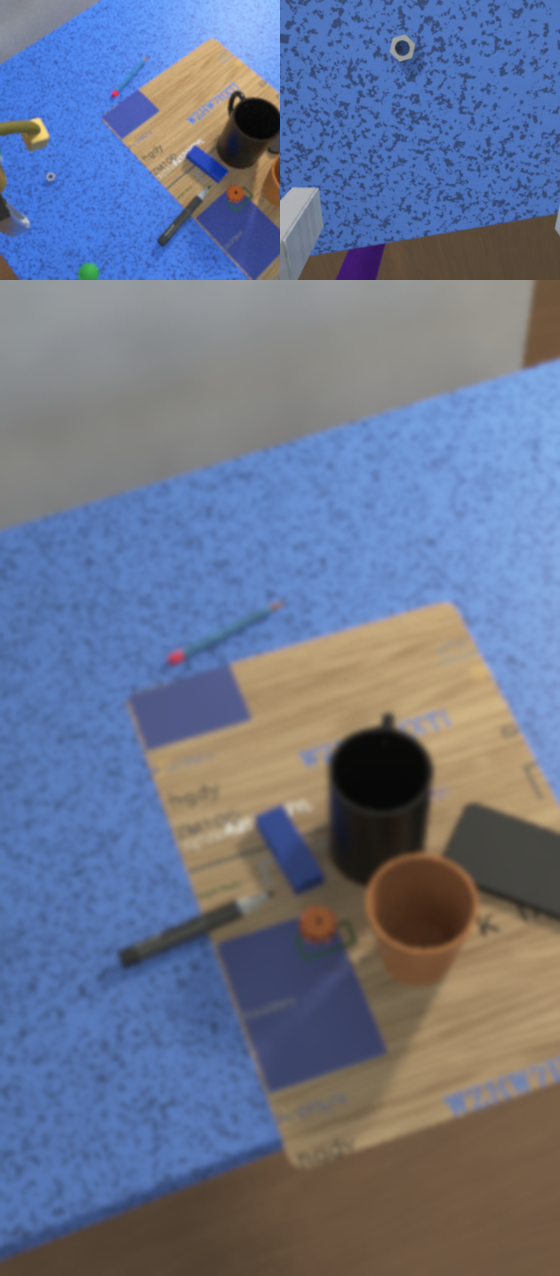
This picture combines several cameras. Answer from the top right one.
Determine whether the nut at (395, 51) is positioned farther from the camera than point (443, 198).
no
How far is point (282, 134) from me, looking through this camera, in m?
roughly 0.188 metres
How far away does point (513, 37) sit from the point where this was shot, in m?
roughly 0.161 metres
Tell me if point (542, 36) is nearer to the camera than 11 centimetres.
no
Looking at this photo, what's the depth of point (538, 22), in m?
roughly 0.158 metres
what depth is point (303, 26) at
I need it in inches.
roughly 6.5 inches
